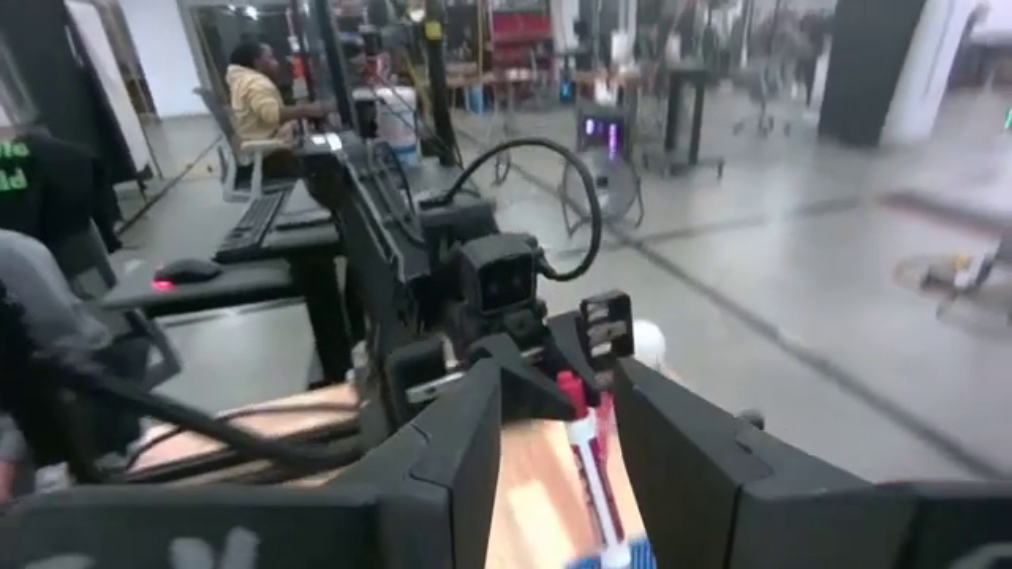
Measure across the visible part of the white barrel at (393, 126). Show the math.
Physical span ≈ 10.4 cm
Endpoints: (376, 128), (414, 125)
Span in pixels = sqrt((414 - 376)^2 + (128 - 125)^2) = 38 px
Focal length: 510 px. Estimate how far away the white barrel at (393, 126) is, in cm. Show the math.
Distance = focal length * physical span / span in pixels = 510 * 10.4 / 38 = 139.6 cm
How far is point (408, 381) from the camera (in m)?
0.333
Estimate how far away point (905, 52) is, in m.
4.687
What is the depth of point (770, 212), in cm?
386.2
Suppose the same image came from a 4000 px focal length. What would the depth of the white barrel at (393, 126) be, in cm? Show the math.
Distance = focal length * physical span / span in pixels = 4000 * 10.4 / 38 = 1094.7 cm
